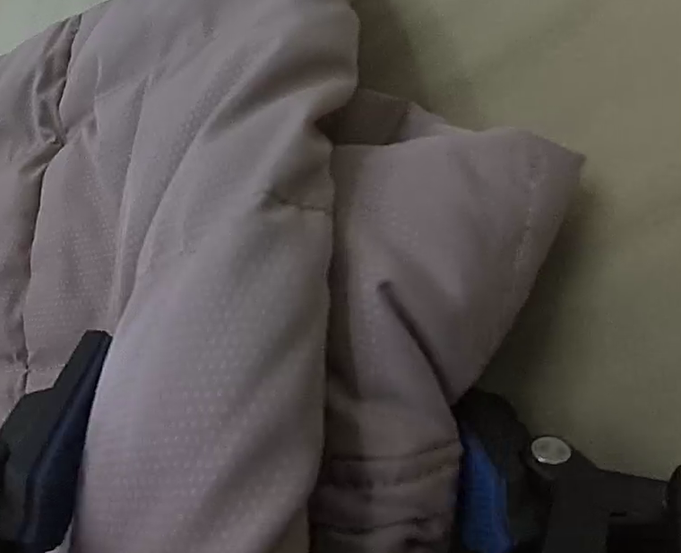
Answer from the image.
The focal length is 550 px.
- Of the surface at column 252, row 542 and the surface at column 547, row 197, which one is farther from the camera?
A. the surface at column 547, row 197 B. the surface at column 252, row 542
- A. the surface at column 547, row 197
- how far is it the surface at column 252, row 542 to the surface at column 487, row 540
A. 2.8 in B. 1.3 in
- B. 1.3 in
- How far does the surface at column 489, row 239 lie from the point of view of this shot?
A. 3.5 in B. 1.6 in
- A. 3.5 in
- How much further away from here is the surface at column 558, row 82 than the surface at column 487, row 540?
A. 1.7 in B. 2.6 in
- A. 1.7 in
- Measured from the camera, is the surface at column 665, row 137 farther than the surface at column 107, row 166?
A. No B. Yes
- A. No
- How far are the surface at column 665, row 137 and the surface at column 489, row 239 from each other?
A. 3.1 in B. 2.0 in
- B. 2.0 in
